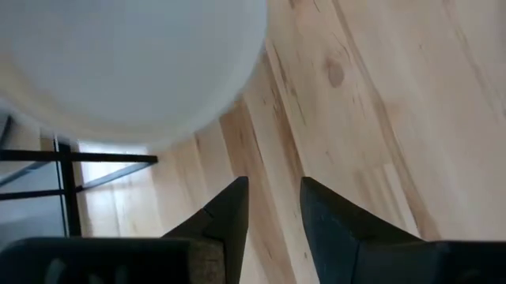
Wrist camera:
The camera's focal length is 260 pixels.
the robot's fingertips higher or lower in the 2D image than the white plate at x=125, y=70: Lower.
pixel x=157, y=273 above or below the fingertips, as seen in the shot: Below.
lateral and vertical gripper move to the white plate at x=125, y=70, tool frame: Left by 10.0 cm / up by 4.3 cm.
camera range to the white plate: 17.7 cm.
